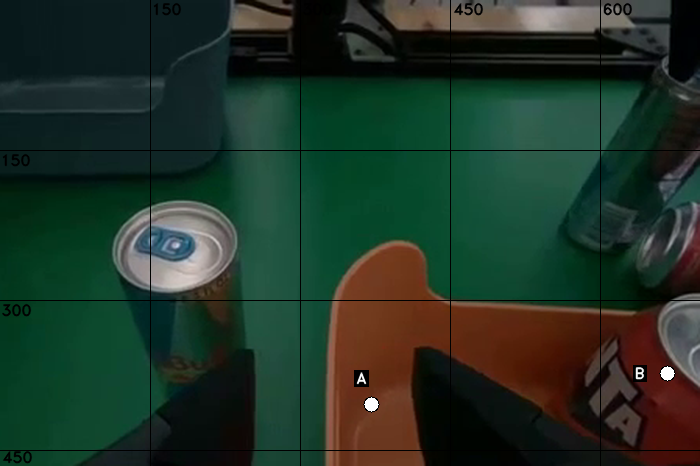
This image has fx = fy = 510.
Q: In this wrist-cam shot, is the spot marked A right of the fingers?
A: Yes.
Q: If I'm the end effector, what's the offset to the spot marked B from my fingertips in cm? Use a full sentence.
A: Relative to the jaws and in their own frame, the spot marked B is 13.7 cm right, 4.2 cm down and 7.0 cm forward.
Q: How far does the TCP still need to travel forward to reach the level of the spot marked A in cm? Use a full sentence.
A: The axial distance from the jaws to the spot marked A is 16.6 cm.
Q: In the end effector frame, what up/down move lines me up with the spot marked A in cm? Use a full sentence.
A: The TCP, moving up or down in the tool frame to center on the spot marked A, needs to go 12.0 cm down.
